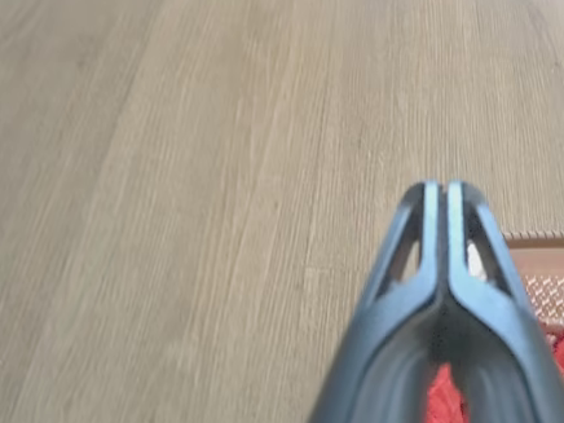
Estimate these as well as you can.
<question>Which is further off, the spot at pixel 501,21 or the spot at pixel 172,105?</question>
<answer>spot at pixel 501,21</answer>
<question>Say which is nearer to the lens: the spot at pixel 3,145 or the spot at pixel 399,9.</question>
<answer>spot at pixel 3,145</answer>
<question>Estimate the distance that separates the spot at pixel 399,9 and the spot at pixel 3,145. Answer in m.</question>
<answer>0.439</answer>
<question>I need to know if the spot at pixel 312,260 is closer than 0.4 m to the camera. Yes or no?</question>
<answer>No</answer>
